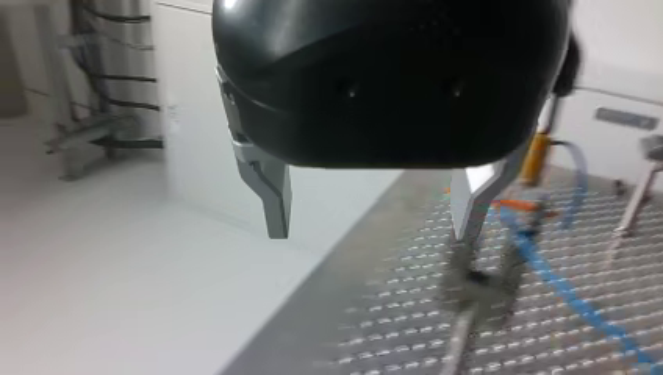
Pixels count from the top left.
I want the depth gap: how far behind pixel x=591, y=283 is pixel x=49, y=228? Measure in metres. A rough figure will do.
My estimate is 1.1 meters.
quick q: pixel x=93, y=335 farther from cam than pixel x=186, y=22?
no
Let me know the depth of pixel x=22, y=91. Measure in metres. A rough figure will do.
Maybe 2.2 meters.
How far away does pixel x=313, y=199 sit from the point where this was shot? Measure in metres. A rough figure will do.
Somewhere near 1.5 meters.
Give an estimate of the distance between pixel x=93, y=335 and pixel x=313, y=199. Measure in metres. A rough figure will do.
It's about 0.7 meters.
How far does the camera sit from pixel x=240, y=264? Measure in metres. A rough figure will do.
It's about 1.5 meters away.
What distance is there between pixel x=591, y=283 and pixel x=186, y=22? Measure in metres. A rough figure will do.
I'd say 1.3 meters.
